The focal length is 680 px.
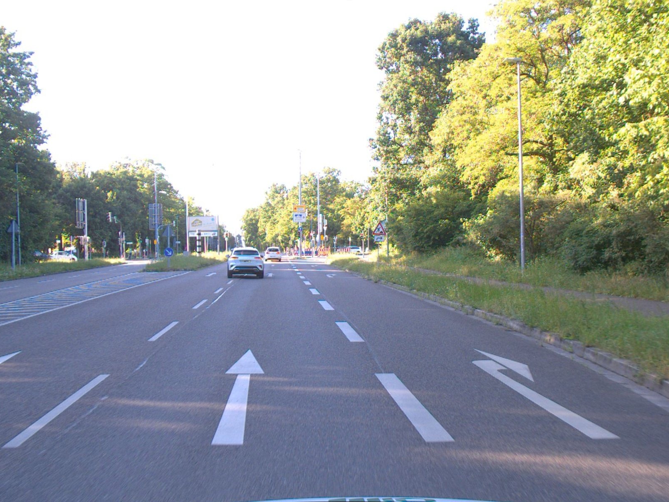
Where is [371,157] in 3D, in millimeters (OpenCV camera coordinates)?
(3618, -8628, 64900)

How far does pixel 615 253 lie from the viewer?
69.0 ft

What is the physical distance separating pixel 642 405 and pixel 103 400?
18.1 feet

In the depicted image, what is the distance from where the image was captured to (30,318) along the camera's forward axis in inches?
594

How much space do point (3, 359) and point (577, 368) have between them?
308 inches

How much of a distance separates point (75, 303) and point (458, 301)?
10823 mm

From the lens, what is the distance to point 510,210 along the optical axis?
28.6 m

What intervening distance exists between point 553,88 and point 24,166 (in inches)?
2064

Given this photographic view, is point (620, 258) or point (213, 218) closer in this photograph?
point (620, 258)

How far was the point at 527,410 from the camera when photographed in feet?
21.6

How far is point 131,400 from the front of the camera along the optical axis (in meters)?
6.98

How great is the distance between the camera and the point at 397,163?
6664 cm

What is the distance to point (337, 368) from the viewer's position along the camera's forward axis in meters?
8.75

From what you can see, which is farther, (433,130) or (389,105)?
(389,105)

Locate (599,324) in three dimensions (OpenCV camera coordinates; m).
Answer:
(4.06, 1.08, 10.27)

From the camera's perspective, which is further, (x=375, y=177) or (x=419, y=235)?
(x=375, y=177)

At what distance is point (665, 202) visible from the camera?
617 inches

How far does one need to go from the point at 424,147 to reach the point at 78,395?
5516cm

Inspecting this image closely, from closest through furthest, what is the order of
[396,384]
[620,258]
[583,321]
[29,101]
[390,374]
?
[396,384] < [390,374] < [583,321] < [620,258] < [29,101]

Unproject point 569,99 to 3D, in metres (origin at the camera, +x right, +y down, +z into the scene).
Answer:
(6.94, -4.27, 19.82)

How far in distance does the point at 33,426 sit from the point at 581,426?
483 centimetres

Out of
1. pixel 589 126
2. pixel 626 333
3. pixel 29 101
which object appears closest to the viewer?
pixel 626 333

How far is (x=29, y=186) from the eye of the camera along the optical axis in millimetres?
61874
